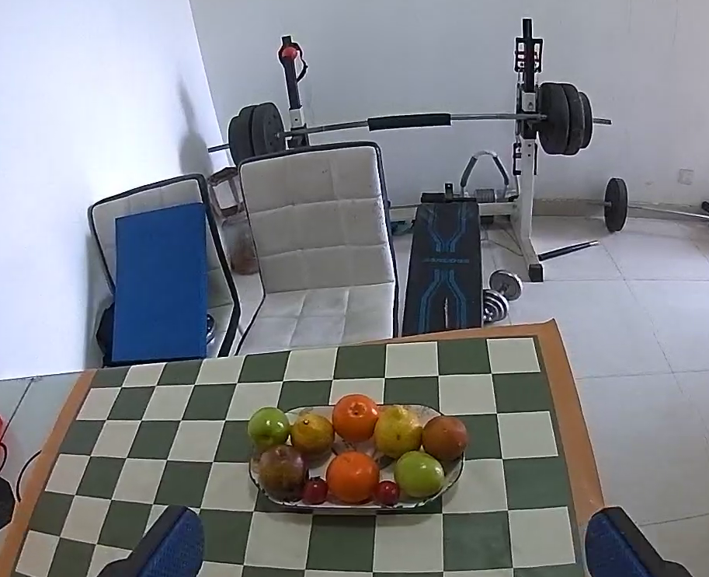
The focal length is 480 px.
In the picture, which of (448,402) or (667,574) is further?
(448,402)

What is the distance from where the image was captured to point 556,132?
1823 mm

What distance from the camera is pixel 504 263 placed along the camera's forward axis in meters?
2.219

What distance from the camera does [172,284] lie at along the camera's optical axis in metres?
1.298

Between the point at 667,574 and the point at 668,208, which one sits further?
the point at 668,208

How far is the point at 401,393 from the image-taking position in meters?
0.693

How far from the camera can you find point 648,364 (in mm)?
1574

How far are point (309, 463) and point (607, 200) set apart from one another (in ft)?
7.741

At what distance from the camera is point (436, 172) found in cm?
243.6

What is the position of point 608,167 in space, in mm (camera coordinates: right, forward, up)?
(1367, 2330, 722)

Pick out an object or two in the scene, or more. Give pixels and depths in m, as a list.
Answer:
- oval plate (449, 477): 0.537 m

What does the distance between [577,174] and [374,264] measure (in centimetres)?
161.9

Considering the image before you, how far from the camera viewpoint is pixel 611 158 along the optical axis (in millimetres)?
2298

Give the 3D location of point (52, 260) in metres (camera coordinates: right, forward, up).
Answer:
(-0.873, 1.191, 0.120)

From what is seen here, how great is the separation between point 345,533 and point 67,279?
117.6 cm

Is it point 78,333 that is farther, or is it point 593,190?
point 593,190

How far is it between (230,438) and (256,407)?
0.066 metres

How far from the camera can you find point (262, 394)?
2.420 ft
